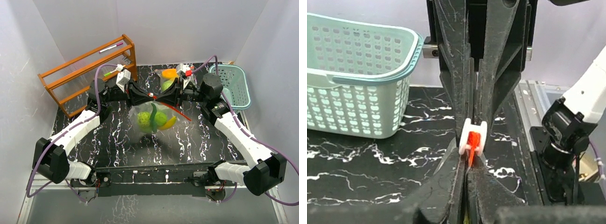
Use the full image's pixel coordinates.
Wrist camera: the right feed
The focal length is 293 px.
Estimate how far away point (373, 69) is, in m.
0.665
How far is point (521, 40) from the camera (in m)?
0.186
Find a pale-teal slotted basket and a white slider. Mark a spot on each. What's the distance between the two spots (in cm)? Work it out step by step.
Pale-teal slotted basket: pixel (334, 74), depth ≈ 46.1 cm
White slider: pixel (472, 138), depth ≈ 13.9 cm
Offset across the image ≈ 23.1 cm
Depth offset = 46.1 - 13.9 = 32.2 cm
Total distance = √(offset across the image² + depth offset²) = √(23.1² + 32.2²) = 39.6 cm
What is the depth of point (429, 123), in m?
0.654
